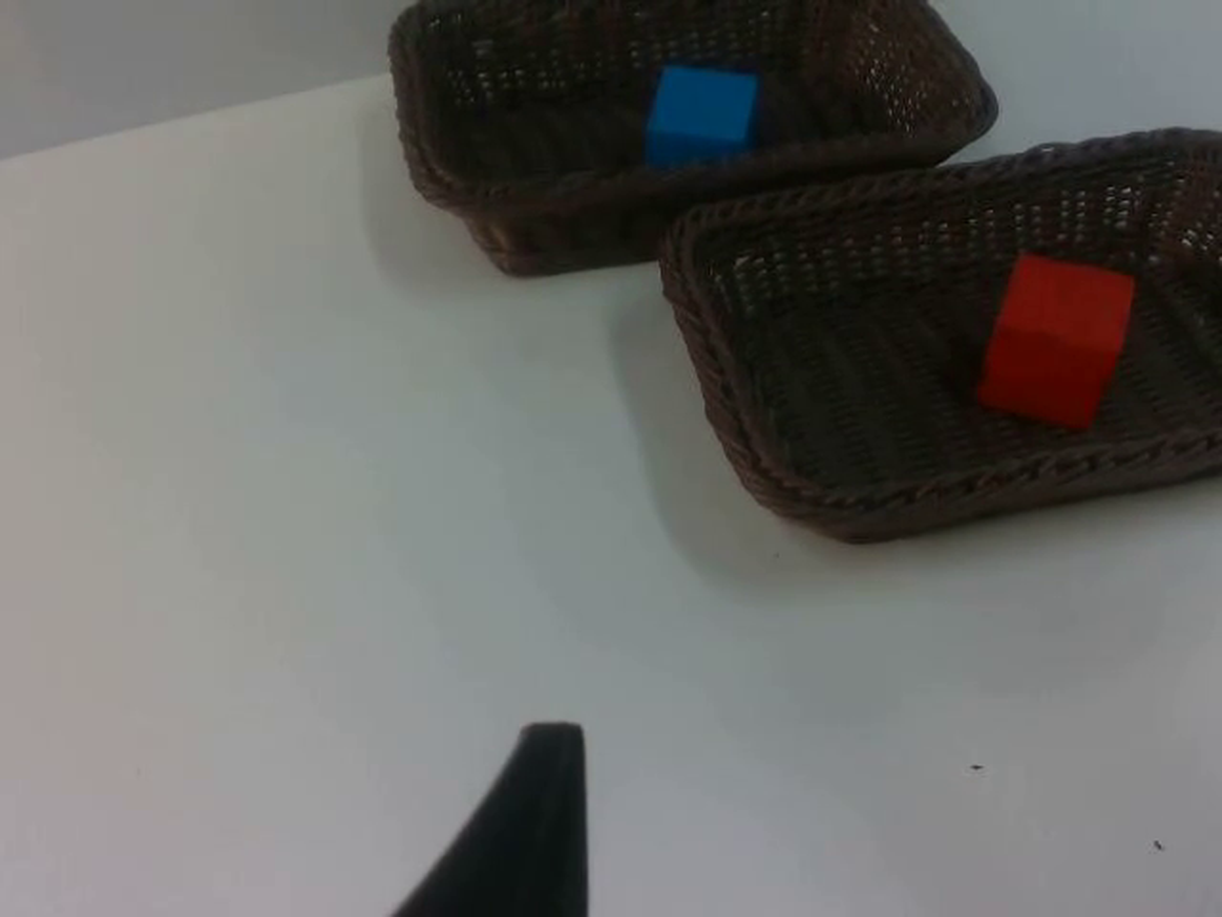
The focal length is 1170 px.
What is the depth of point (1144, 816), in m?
0.410
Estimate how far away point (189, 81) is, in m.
0.695
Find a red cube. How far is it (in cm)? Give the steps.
Position in the image: (1062, 323)
Endpoints: (1035, 419), (1078, 264)
Span in pixels = √((1078 - 1035)² + (419 - 264)²) = 161 px
True span ≈ 6.8 cm
Depth = focal length × true span / span in pixels = 1170 × 6.8 / 161 = 49.4 cm
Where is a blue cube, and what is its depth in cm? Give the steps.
Position in the image: (701, 106)
Endpoints: (651, 114), (751, 126)
Span in pixels = √((751 - 651)² + (126 - 114)²) = 101 px
True span ≈ 5.0 cm
Depth = focal length × true span / span in pixels = 1170 × 5.0 / 101 = 57.9 cm
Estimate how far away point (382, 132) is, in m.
0.697
